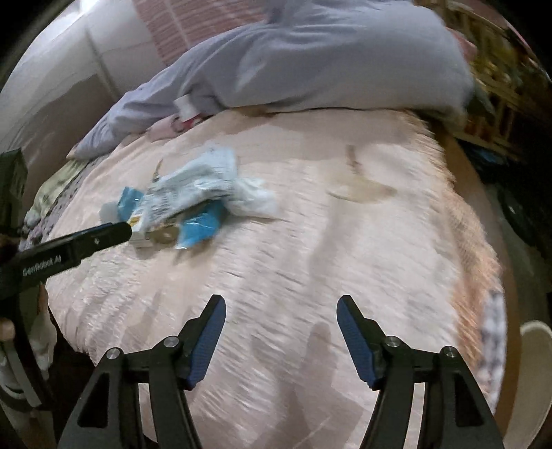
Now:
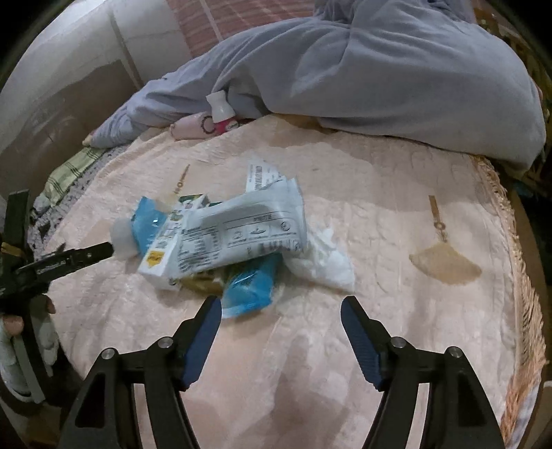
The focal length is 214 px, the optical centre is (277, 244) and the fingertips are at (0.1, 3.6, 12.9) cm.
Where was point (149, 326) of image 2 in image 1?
[130, 278]
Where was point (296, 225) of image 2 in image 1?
[230, 175]
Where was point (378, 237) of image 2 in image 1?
[300, 180]
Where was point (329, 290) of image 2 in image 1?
[257, 219]
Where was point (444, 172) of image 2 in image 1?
[363, 126]
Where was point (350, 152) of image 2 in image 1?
[285, 127]
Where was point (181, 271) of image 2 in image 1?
[151, 221]
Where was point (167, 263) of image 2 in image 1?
[143, 220]
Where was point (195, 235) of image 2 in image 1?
[161, 193]
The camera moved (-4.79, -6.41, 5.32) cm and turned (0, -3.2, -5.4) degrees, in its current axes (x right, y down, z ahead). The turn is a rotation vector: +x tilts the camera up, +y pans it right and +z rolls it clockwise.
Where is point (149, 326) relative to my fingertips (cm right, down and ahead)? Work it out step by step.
Same point in image 1: (130, 278)
Lens distortion: too large to triangulate
Estimated depth ≈ 19.5 cm
Right of the camera ≈ -14.3 cm
Down from the camera ≈ 9.2 cm
From the fingertips = (right, down, depth) - fingertips = (-14.3, 9.2, 19.5) - (0.1, 3.6, 12.9) = (-14.4, 5.6, 6.6) cm
Is that point where the fingertips would close? no
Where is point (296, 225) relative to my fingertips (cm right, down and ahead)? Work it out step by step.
Same point in image 1: (230, 175)
Lens distortion: too large to triangulate
Estimated depth ≈ 16.7 cm
Right of the camera = (x - centre x) × depth / focal length = (296 - 277) × 16.7 / 214 = 1.5 cm
Down from the camera = (y - centre y) × depth / focal length = (225 - 244) × 16.7 / 214 = -1.5 cm
From the fingertips = (right, down, depth) - fingertips = (1.5, -1.5, 16.7) - (0.1, 3.6, 12.9) = (1.4, -5.1, 3.8) cm
Is that point where the fingertips would close? no
